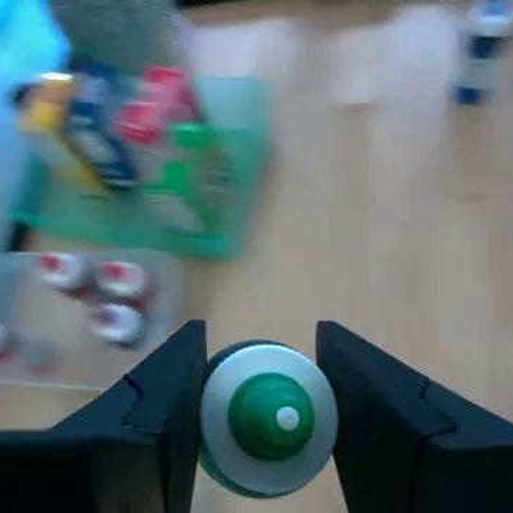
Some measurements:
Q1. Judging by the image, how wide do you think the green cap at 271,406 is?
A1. Maybe 1.5 cm.

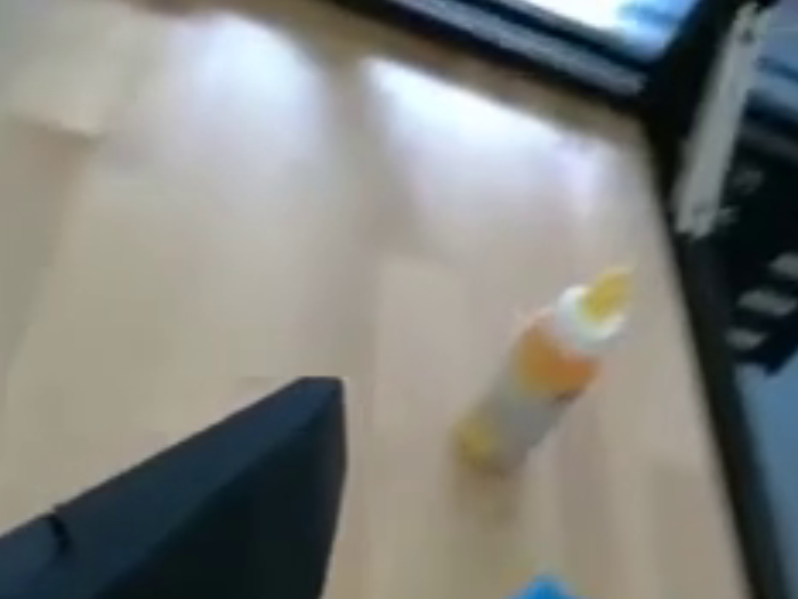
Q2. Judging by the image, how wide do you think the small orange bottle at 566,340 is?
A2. Maybe 3.4 cm.

